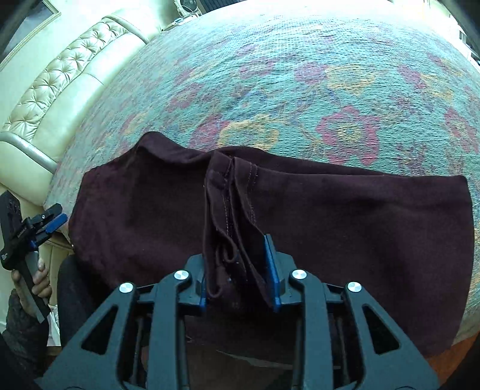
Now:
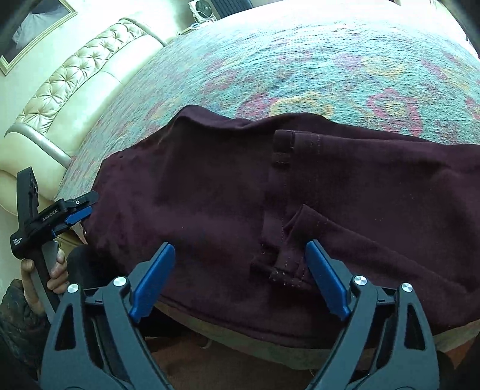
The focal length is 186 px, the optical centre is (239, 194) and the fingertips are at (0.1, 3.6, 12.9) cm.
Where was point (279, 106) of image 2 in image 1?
[228, 132]
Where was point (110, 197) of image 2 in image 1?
[90, 215]
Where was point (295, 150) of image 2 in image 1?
[223, 190]
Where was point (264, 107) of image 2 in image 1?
[214, 133]
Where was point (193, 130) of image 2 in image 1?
[151, 160]
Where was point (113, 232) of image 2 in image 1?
[94, 249]
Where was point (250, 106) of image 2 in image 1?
[203, 130]
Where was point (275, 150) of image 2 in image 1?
[209, 186]
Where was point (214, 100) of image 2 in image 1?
[175, 120]
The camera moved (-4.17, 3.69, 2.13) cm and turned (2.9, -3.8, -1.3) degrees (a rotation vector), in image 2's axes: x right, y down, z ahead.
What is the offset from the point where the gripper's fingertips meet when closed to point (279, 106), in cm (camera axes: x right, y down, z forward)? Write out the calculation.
Same point in image 1: (228, 132)
Lens distortion: too large to triangulate
Estimated depth ≈ 18.5 cm
Right of the camera ≈ 4.5 cm
Down from the camera ≈ -9.6 cm
From the fingertips = (right, down, depth) - fingertips = (4.5, -9.6, 18.5) - (0.1, 3.6, 12.9) = (4.4, -13.2, 5.6) cm
If I closed now, would that point be between the fingertips? no
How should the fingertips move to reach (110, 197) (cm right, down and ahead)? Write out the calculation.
Same point in image 1: (90, 215)
Lens distortion: too large to triangulate
Estimated depth ≈ 22.7 cm
Right of the camera ≈ -19.0 cm
Down from the camera ≈ 0.5 cm
From the fingertips = (right, down, depth) - fingertips = (-19.0, 0.5, 22.7) - (0.1, 3.6, 12.9) = (-19.1, -3.1, 9.8) cm
If I closed now, would that point be between the fingertips? no
